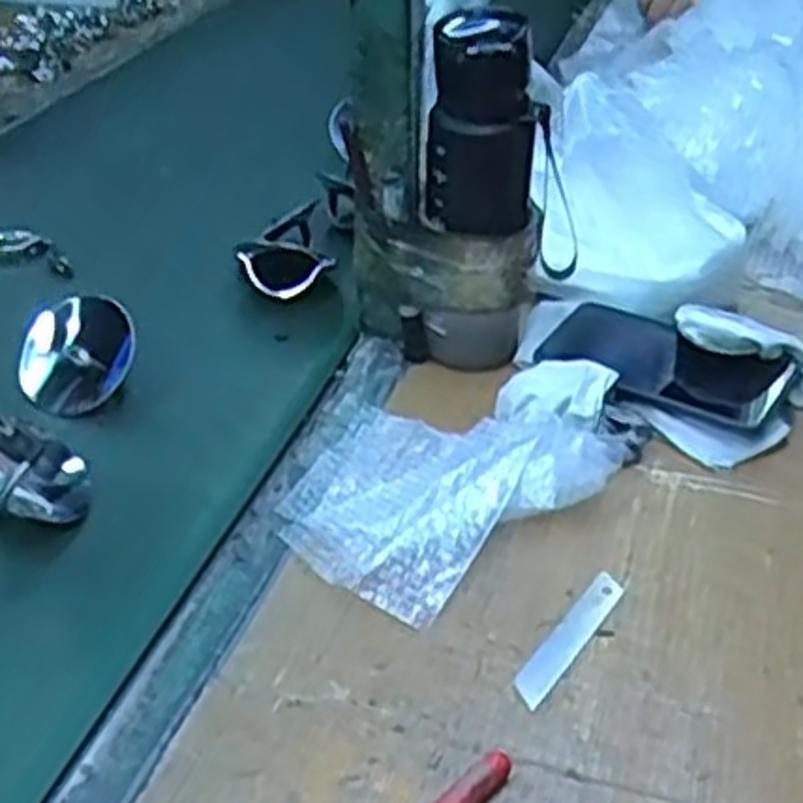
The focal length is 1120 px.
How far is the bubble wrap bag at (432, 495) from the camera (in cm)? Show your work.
Endpoints: (320, 577), (596, 363)
Real size ≈ 21.1 cm
Apparent size = sqrt((596 - 320)^2 + (577 - 363)^2) = 349 px
Distance = focal length * real size / apparent size = 1120 * 21.1 / 349 = 67.7 cm
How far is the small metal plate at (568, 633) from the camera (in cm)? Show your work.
Endpoints: (616, 580), (521, 699)
Real size ≈ 7.9 cm
Apparent size = sqrt((616 - 521)^2 + (699 - 580)^2) = 152 px
Distance = focal length * real size / apparent size = 1120 * 7.9 / 152 = 58.2 cm
